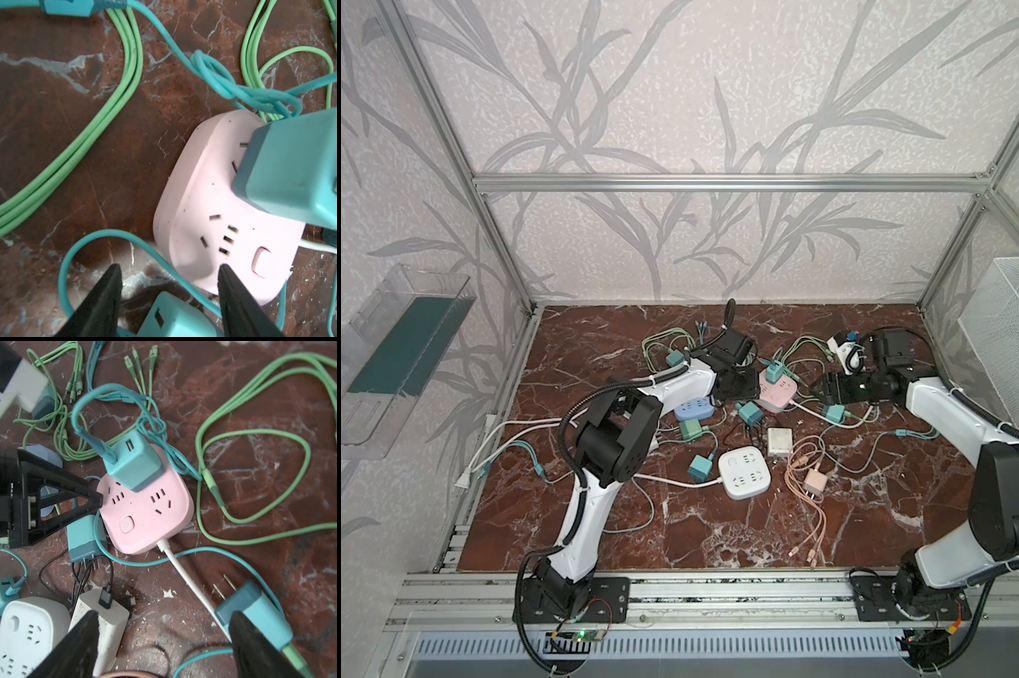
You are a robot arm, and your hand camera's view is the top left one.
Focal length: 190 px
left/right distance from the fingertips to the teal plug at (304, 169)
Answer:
Right by 2.0 in
